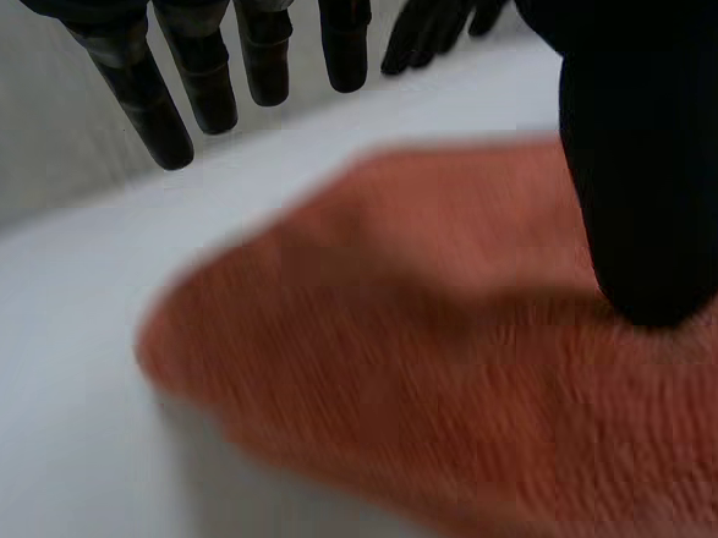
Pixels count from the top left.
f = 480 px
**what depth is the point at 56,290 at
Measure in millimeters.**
I'd say 392 mm.

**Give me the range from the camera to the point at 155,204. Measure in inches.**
Around 20.1 in.

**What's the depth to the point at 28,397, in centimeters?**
Estimated at 29.8 cm.

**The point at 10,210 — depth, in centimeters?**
53.3 cm or so.

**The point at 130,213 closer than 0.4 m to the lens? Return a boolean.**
False

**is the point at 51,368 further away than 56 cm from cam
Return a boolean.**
False

